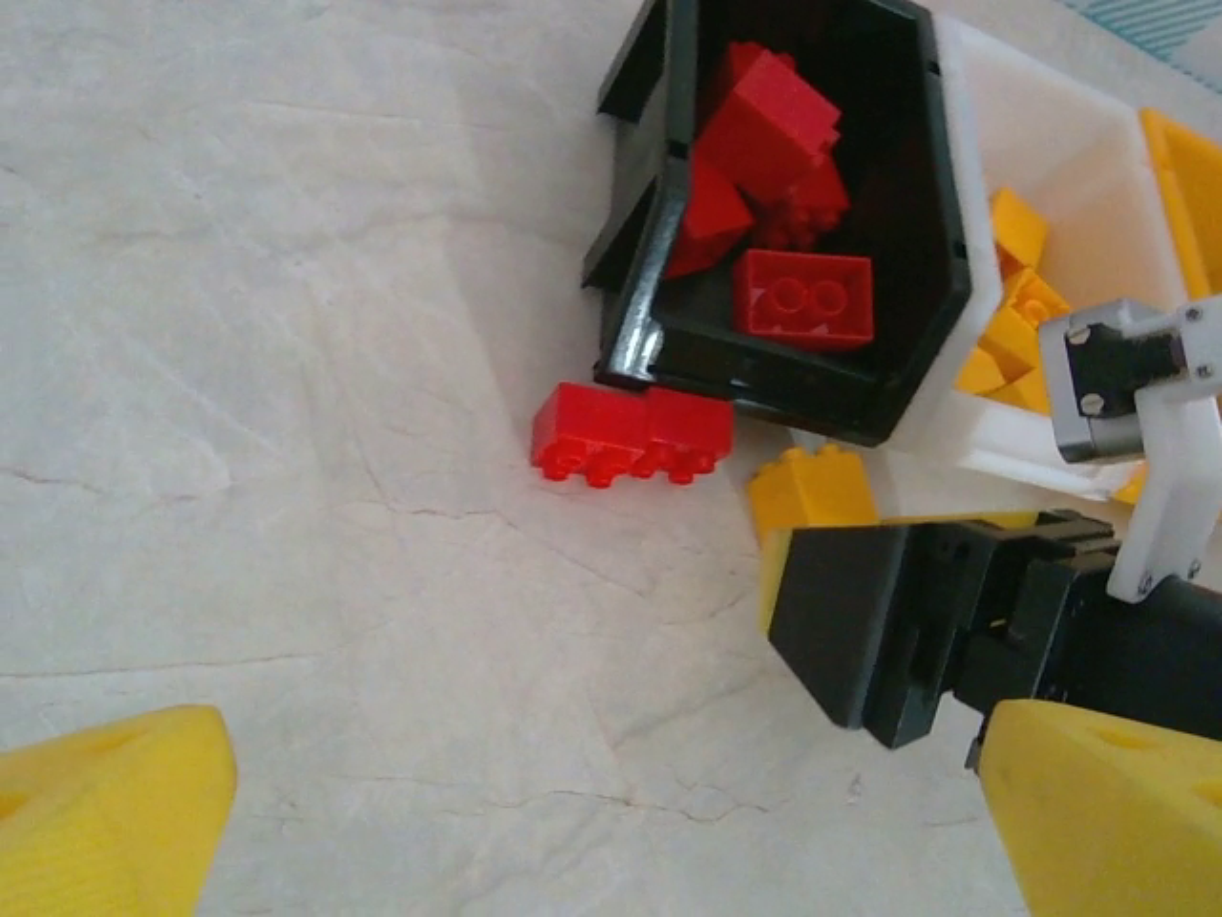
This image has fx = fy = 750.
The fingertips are 5.9 in off the tabletop.
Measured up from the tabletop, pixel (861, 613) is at 3.1 in.
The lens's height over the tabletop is 9.5 in.
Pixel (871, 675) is 3.0 in above the tabletop.
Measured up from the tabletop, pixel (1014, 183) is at 1.3 in.
